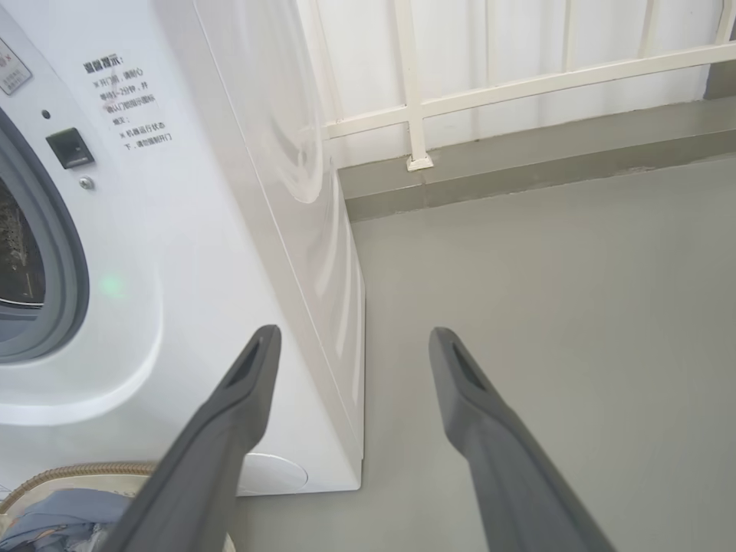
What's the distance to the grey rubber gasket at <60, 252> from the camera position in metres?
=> 0.247
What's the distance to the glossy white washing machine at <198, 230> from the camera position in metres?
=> 0.215
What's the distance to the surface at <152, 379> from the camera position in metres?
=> 0.298
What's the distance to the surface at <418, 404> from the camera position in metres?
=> 0.520
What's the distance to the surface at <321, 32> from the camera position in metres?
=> 0.745
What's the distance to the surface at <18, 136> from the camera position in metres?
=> 0.201
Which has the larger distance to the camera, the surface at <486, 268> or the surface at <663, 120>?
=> surface at <663, 120>
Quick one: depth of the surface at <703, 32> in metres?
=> 0.798
